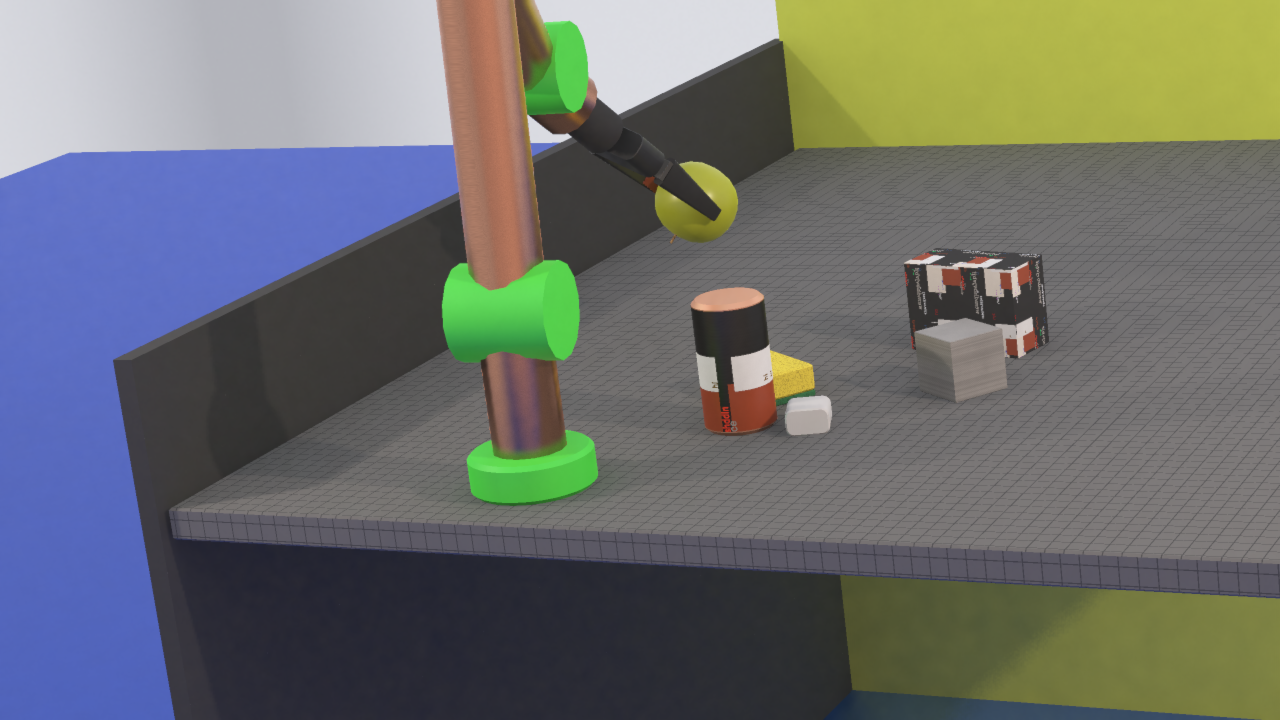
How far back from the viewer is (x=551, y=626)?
3.290 m

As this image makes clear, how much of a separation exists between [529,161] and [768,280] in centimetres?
73.2

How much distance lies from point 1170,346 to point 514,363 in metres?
0.650

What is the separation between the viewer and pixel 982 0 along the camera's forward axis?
12.058 feet

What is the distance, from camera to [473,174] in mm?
2483

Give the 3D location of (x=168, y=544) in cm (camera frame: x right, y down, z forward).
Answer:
(-42.3, 16.6, 265.5)

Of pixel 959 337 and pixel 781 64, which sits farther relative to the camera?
pixel 781 64

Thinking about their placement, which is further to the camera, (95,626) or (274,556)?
(95,626)

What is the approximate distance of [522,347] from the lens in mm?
2504

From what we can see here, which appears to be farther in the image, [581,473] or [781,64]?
[781,64]

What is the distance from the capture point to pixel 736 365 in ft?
8.629

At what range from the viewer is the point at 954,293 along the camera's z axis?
9.206 ft

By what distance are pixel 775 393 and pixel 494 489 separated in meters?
0.323

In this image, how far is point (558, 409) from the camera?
100.34 inches

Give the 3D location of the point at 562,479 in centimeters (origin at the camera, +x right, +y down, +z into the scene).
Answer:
(-6.6, 10.2, 252.7)

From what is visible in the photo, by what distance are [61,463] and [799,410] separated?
3233 mm

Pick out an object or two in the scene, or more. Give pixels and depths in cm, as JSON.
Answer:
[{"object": "block", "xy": [961, 360], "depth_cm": 266.3}, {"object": "can", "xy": [734, 361], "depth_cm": 262.9}]

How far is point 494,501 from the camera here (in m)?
2.536
